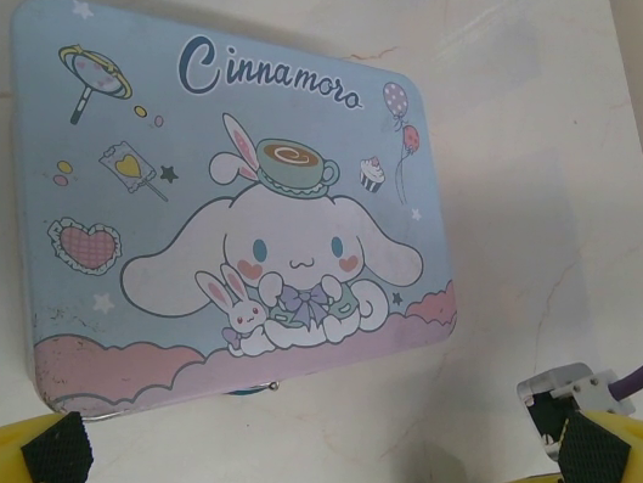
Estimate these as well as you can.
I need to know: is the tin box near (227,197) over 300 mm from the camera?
No.
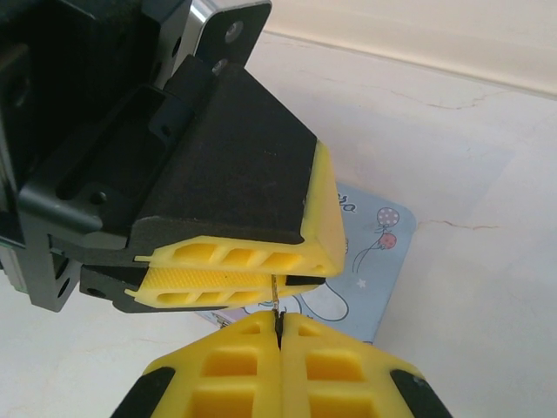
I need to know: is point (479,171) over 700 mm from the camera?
No.
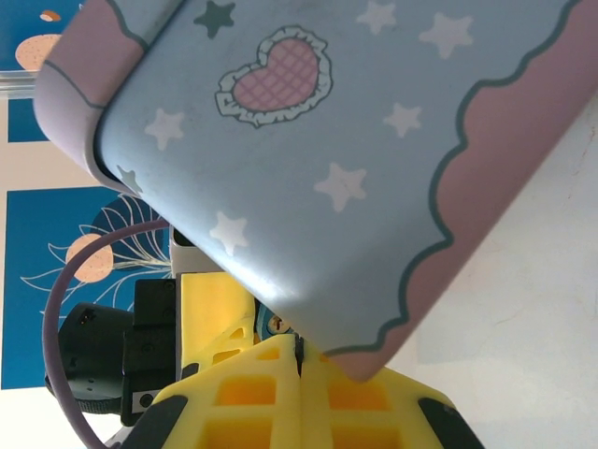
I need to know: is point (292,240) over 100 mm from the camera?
No.
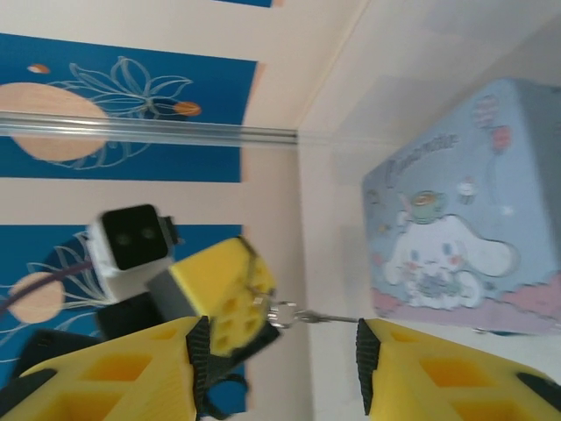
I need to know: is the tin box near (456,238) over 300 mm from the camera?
No.
